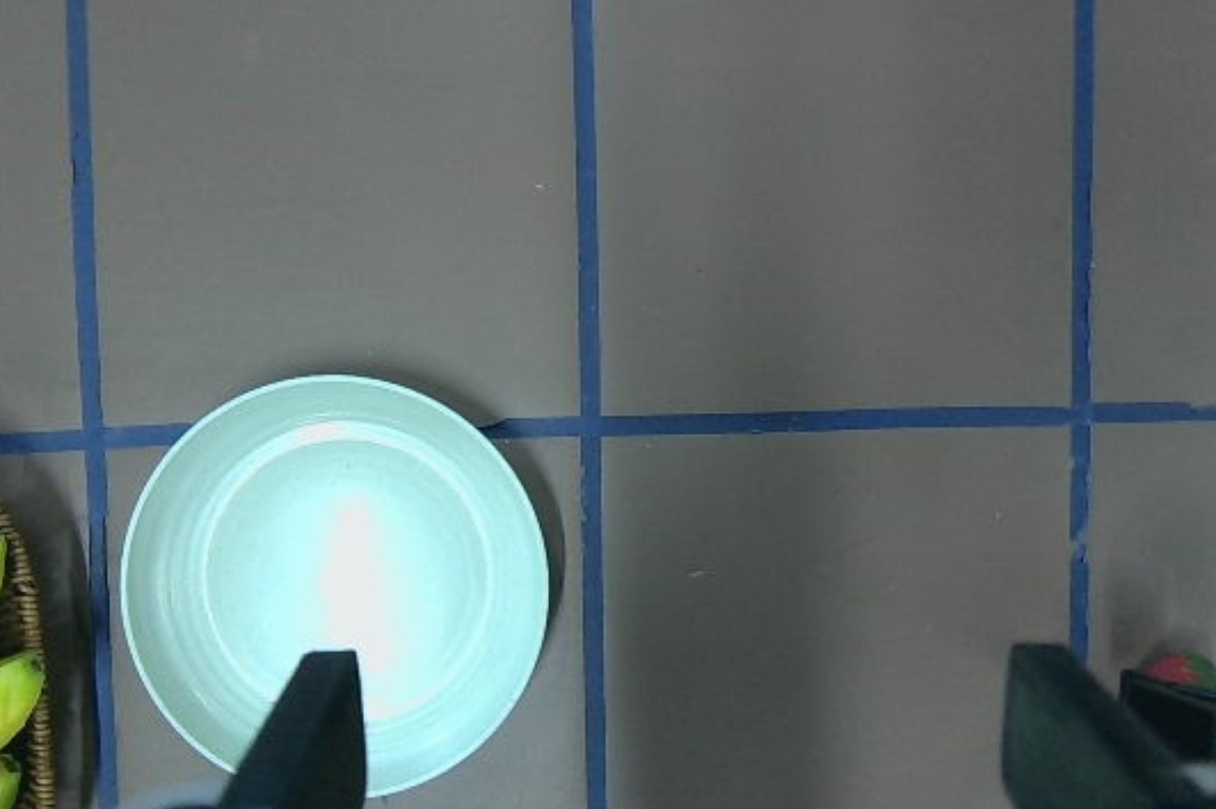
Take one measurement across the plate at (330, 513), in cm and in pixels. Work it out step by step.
Real size: about 19.6 cm
Edges: (127, 543), (545, 617)
Size in pixels = sqrt((545 - 127)^2 + (617 - 543)^2) = 424 px
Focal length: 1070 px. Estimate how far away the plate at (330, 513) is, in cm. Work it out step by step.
Distance from the camera = focal length * real size / size in pixels = 1070 * 19.6 / 424 = 49.5 cm
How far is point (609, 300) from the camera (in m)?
0.51
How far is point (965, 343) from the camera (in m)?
0.52
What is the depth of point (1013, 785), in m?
0.14
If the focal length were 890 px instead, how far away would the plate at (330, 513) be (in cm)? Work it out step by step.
Distance from the camera = focal length * real size / size in pixels = 890 * 19.6 / 424 = 41.1 cm
